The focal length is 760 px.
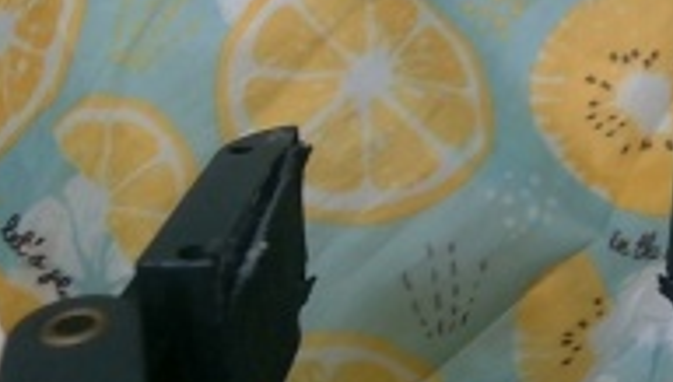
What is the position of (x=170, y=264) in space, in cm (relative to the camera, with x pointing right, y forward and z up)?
(-1.5, 7.5, -0.7)

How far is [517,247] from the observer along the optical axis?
166mm

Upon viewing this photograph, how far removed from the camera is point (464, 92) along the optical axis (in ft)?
0.556

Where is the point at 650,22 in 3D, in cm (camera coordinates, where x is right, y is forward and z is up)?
(7.3, 16.7, 3.9)

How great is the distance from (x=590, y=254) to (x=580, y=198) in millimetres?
13

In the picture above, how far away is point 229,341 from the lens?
77 millimetres

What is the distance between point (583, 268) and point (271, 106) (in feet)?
0.260

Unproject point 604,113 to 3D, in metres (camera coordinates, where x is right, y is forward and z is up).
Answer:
(0.061, 0.166, 0.017)

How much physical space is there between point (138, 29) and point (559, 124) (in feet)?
0.328

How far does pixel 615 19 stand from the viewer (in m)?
0.168

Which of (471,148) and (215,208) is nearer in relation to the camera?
(215,208)

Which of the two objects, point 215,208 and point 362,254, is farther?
point 362,254

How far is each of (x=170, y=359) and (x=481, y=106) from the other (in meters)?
0.110

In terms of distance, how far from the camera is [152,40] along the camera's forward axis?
181 mm

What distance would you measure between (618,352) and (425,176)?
0.056 meters

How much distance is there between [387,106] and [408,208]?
0.078 feet

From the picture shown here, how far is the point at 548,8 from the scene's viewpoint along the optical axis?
171 mm

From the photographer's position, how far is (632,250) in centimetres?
16.5

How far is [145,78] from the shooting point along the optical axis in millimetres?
181

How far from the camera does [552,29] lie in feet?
0.557
